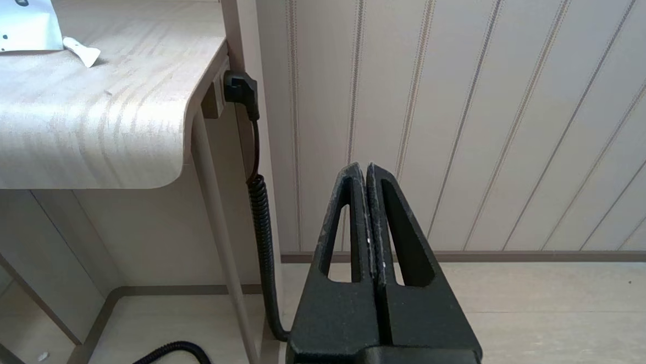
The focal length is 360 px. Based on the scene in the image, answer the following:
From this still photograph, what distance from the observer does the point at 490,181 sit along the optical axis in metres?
0.926

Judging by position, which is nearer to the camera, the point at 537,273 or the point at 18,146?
the point at 18,146

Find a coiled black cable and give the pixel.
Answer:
(261, 218)

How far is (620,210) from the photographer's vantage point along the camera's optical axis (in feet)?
3.205

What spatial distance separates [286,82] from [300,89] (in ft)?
0.108

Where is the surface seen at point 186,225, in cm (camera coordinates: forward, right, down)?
(99.1, -37.8, 12.1)

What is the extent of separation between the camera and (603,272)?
40.70 inches

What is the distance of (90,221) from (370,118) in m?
0.810

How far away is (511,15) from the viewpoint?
25.26 inches

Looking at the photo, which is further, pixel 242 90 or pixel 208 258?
pixel 208 258

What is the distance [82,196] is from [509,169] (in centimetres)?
109.5

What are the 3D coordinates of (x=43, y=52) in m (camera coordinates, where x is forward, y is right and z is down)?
(0.397, -0.308, -0.142)

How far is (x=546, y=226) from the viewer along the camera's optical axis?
1.031m

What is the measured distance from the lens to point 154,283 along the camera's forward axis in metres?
1.206

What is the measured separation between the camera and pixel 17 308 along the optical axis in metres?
1.177

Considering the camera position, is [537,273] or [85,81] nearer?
[85,81]

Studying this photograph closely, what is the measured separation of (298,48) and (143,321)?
101.6 centimetres

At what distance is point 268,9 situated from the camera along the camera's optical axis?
0.663m
